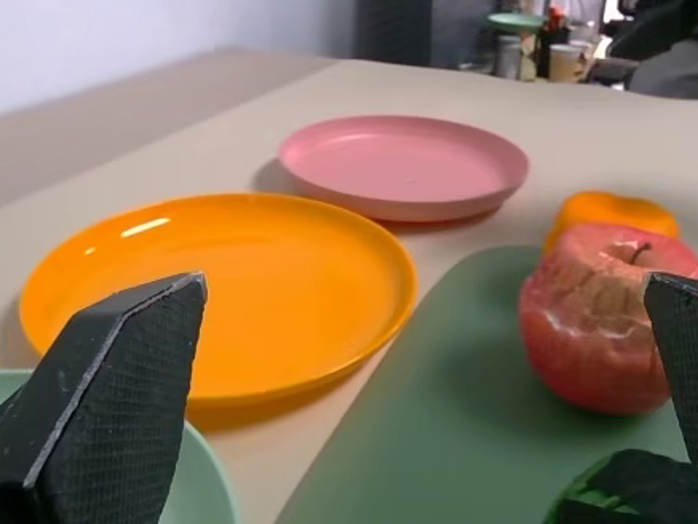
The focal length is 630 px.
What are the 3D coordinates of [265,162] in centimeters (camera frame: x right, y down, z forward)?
(-7.0, -8.4, 53.3)

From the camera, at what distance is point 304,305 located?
0.336 meters

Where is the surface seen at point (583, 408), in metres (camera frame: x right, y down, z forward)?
(0.098, 0.061, 0.261)

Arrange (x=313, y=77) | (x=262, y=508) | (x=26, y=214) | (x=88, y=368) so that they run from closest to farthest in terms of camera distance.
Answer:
(x=88, y=368) → (x=262, y=508) → (x=26, y=214) → (x=313, y=77)

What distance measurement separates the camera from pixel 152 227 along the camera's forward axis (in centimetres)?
39.5

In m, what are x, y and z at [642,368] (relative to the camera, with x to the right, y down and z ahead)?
(0.113, 0.041, 0.241)

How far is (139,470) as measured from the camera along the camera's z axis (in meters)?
0.076

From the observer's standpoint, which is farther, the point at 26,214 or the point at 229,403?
the point at 26,214

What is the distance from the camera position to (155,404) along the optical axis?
3.23 inches

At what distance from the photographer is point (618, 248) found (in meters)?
0.250

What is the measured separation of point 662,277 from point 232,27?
3.202ft

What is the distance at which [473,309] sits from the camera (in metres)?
0.335

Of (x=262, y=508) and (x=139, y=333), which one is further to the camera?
(x=262, y=508)

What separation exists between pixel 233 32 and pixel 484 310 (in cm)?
79.2

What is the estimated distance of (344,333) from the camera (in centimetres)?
31.4

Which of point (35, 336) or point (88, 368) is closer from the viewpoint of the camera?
point (88, 368)

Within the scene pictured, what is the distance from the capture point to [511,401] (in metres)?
0.272

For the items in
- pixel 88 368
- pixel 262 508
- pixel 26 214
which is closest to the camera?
pixel 88 368

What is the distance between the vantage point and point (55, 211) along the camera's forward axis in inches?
17.23

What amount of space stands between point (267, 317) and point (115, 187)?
0.219 m

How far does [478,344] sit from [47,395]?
26.2 centimetres

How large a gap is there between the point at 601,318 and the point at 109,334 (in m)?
0.210
